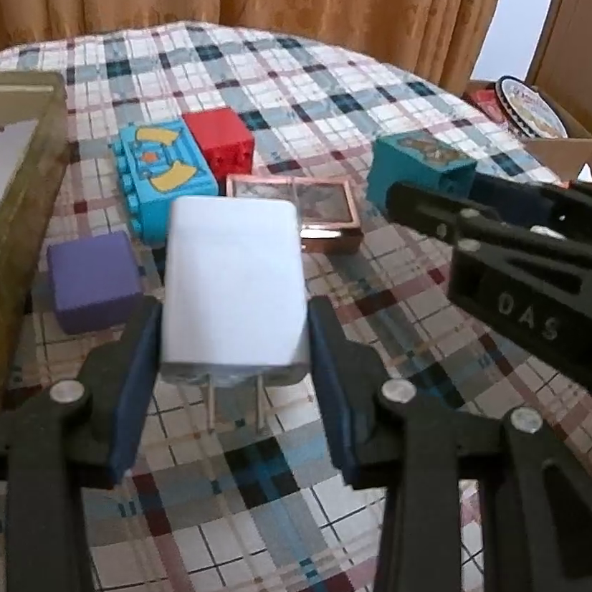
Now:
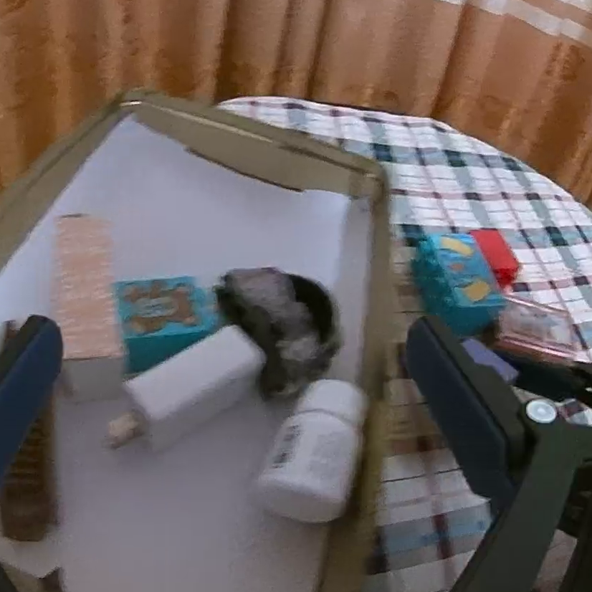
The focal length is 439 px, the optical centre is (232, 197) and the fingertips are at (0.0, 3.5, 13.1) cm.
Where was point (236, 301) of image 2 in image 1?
out of view
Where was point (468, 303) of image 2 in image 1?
[157, 195]
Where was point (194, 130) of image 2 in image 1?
out of view
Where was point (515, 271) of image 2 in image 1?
[253, 146]
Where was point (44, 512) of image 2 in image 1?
out of view
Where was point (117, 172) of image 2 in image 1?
out of view
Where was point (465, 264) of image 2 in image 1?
[162, 151]
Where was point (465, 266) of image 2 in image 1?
[162, 153]
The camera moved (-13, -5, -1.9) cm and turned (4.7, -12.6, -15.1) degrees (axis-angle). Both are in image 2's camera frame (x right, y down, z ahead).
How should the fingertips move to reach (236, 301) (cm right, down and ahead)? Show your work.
Match in image 1: out of view, so can't triangulate
Depth by eye ≈ 20.4 cm
Right of the camera = (x - centre x) · depth / focal length = (236 - 232) · 20.4 / 439 = 0.2 cm
Down from the camera = (y - centre y) · depth / focal length = (301 - 197) · 20.4 / 439 = 4.8 cm
From the fingertips = (right, down, depth) - fingertips = (0.2, 4.8, 20.4) - (0.0, 3.5, 13.1) = (0.2, 1.3, 7.3) cm
Would the fingertips close on that exact spot? no
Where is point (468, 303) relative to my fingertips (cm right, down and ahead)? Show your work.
Match in image 1: (157, 195)
Lens distortion: too large to triangulate
Depth by eye ≈ 22.4 cm
Right of the camera ≈ 13.8 cm
Down from the camera ≈ 6.2 cm
From the fingertips = (right, down, depth) - fingertips = (13.8, 6.2, 22.4) - (0.0, 3.5, 13.1) = (13.8, 2.7, 9.3) cm
Would the fingertips close on that exact spot? no
